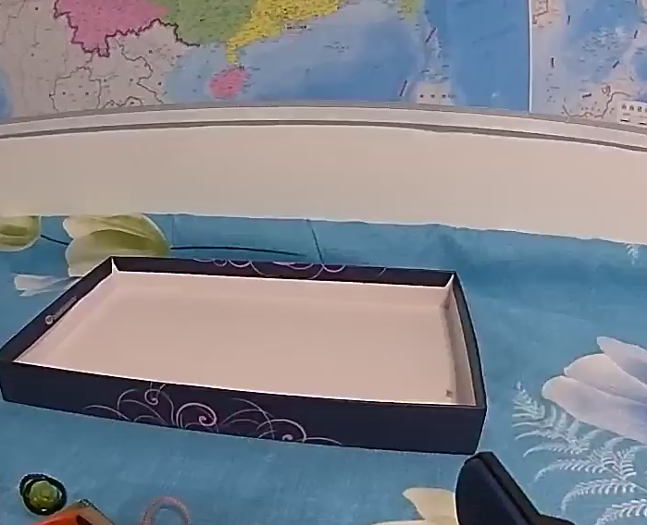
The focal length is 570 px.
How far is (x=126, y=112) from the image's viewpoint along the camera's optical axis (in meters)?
0.529

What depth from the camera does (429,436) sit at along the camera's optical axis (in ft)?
0.942

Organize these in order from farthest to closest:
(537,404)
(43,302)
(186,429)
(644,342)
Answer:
(43,302), (644,342), (537,404), (186,429)

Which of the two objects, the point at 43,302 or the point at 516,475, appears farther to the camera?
the point at 43,302

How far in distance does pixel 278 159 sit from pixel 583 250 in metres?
0.302

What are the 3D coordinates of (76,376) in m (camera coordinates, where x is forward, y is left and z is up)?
(0.301, 0.142, -0.066)

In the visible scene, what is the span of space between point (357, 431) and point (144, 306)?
9.24 inches

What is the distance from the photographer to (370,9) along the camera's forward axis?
47.1 centimetres

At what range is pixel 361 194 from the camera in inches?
20.83

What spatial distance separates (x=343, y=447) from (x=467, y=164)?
0.309 metres

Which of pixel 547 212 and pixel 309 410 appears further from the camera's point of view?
pixel 547 212

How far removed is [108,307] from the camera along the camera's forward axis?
443 mm

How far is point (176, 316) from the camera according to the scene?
1.411 ft

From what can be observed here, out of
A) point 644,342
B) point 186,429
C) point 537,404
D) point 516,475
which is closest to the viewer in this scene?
point 516,475

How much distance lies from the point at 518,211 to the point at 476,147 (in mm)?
72

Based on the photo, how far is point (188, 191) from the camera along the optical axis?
54.9 cm

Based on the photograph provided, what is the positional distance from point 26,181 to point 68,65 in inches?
5.66

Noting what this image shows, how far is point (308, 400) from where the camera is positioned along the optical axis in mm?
287

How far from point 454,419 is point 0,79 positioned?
56.5cm

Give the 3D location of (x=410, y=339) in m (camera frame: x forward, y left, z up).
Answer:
(0.407, -0.064, -0.055)

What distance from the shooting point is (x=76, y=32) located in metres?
0.506

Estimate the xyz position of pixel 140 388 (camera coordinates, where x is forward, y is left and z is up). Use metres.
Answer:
(0.297, 0.101, -0.070)

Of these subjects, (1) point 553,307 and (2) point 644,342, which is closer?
(2) point 644,342
